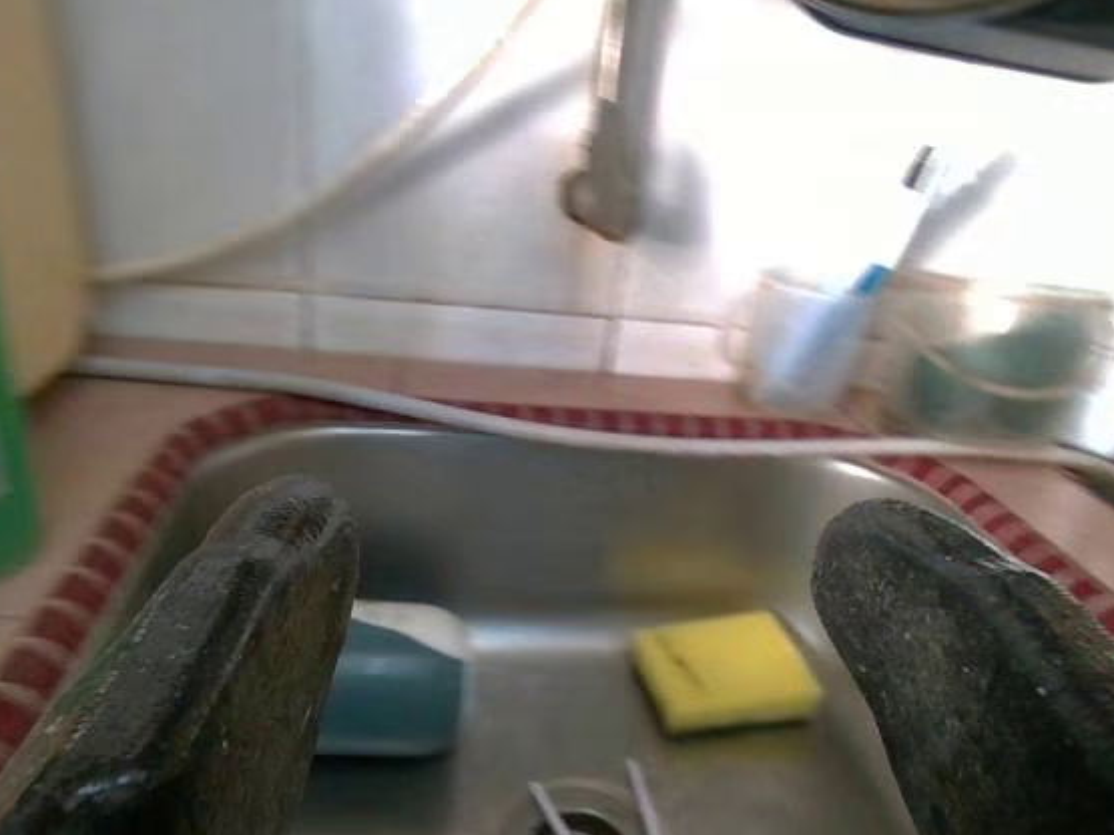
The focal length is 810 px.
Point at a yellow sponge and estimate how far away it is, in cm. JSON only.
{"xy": [721, 671], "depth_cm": 47.0}
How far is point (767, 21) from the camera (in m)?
0.45
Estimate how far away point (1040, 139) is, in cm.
49.3
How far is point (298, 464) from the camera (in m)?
0.42
